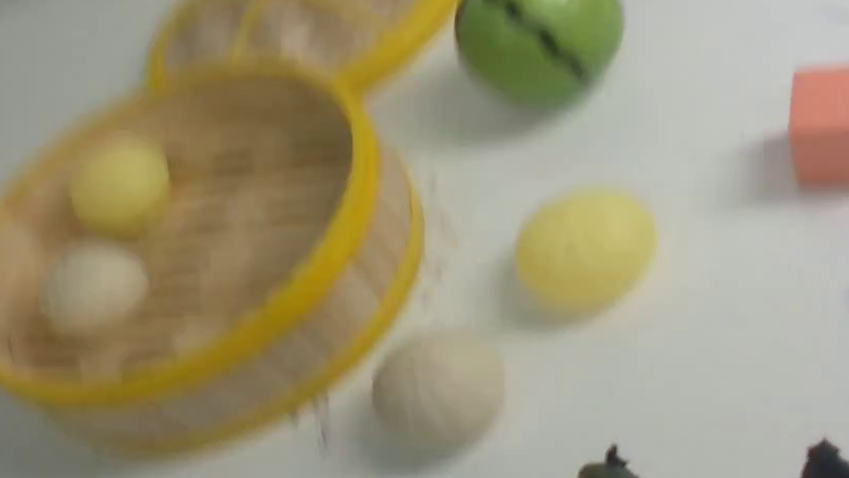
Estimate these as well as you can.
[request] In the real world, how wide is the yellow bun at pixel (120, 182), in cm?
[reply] 6.0
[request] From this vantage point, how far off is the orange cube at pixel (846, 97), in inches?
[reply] 13.0
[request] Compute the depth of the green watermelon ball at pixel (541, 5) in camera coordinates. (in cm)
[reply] 39.5
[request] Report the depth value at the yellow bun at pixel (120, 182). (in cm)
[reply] 48.0
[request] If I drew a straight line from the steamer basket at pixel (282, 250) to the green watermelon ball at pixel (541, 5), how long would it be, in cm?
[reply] 15.4
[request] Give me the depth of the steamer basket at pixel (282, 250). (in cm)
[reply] 43.3
